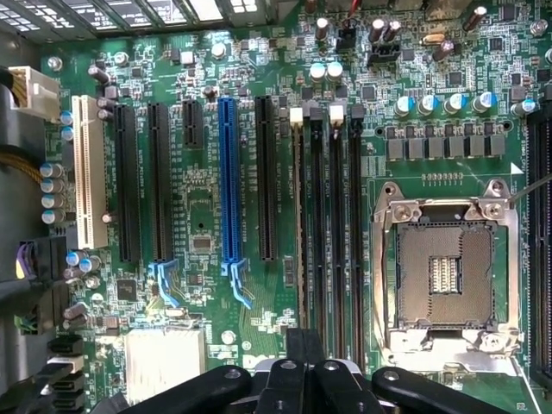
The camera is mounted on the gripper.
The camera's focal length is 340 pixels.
How far is the CPU socket at x=445, y=269 away from the motherboard at x=206, y=216 (m)? Just the number.
Answer: 0.137
Camera-to-CPU socket range (m)? Just the number.
Answer: 0.185
How wide should I open the fingers to get around the CPU socket (m)? Just the number.
Answer: 0.078
